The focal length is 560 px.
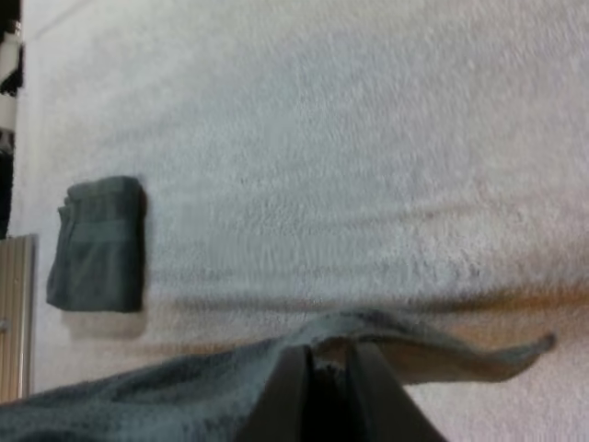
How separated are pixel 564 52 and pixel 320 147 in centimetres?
19.2

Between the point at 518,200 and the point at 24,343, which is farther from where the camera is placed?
the point at 24,343

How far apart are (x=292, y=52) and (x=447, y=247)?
216 mm

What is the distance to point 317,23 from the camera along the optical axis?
0.477 meters

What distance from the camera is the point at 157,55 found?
59.2 cm

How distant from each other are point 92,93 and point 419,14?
0.413m

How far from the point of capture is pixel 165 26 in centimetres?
58.7

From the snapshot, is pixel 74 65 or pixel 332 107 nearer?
pixel 332 107

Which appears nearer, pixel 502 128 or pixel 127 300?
pixel 502 128

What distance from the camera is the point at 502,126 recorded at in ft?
1.290

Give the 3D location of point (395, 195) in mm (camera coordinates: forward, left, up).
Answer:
(436, -73, 26)

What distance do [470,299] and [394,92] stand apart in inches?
6.61

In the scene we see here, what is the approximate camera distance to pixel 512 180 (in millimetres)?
388

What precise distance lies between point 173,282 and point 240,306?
0.308 feet

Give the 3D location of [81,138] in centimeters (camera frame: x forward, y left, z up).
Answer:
(67.2, 26.1, 10.8)

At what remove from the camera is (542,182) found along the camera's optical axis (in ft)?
1.240

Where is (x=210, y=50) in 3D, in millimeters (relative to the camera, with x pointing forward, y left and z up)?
(541, 87, 172)

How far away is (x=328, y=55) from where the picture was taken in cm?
46.9

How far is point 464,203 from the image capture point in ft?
1.331

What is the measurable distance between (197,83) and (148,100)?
0.241 ft

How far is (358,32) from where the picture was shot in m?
0.455
